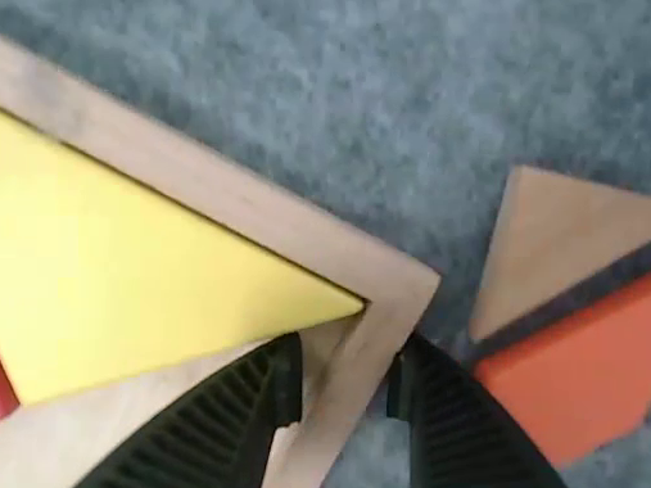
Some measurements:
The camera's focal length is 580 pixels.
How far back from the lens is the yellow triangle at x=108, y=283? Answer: Around 11.2cm.
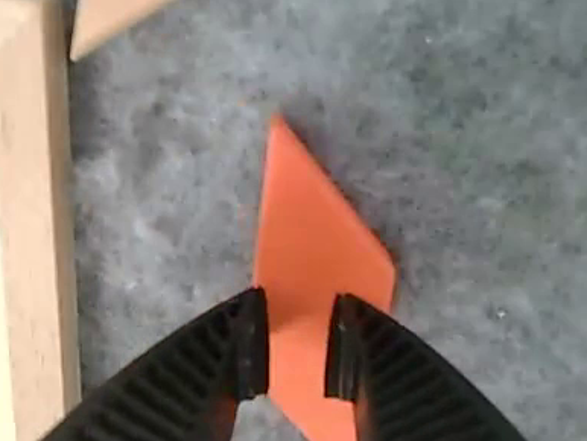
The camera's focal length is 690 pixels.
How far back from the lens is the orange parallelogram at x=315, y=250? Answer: Around 12.3cm.
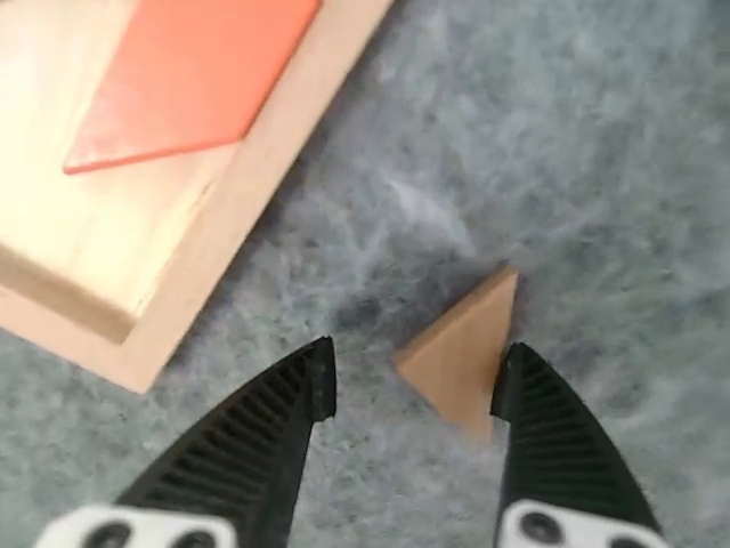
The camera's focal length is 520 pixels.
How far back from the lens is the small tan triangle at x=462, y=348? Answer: Around 12.2cm.
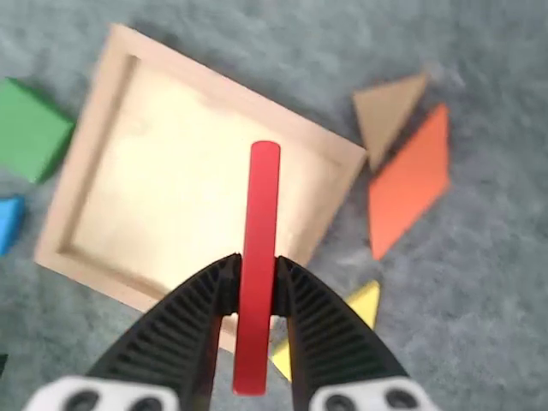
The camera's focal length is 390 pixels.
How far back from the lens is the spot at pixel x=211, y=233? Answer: Around 19.6cm.
